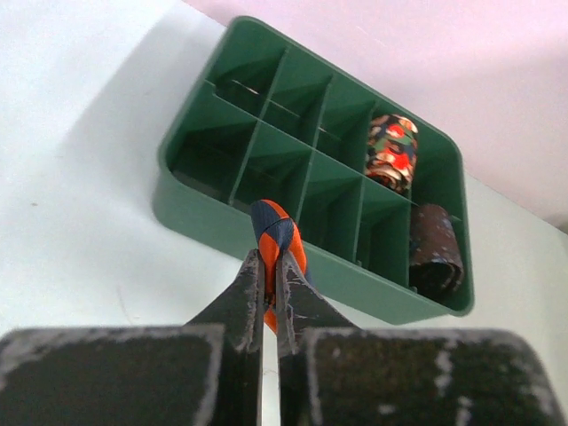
Estimate depth: the surface at (223,207).
Options: 1504 mm | 280 mm | 491 mm | 859 mm
Answer: 280 mm
How far is the surface at (303,88) to the surface at (223,207)?
Options: 54 mm | 110 mm | 225 mm
Answer: 225 mm
How far is the surface at (94,70) from the surface at (139,151)?
Options: 732 mm | 102 mm | 196 mm | 379 mm
Answer: 102 mm
Could you check if the surface at (94,70) is closer to the camera than 500 mm?
Options: No | Yes
Answer: Yes
Distance of the surface at (139,151) from the lens?
Options: 362 mm | 95 mm | 186 mm | 704 mm
Answer: 362 mm
The surface at (220,124) and the surface at (321,61): distance?
Options: 57 mm | 36 mm | 139 mm | 89 mm
Answer: 139 mm
Can you tell how far the surface at (321,61) is from the camera?
Options: 168 mm | 655 mm | 265 mm | 416 mm
Answer: 416 mm
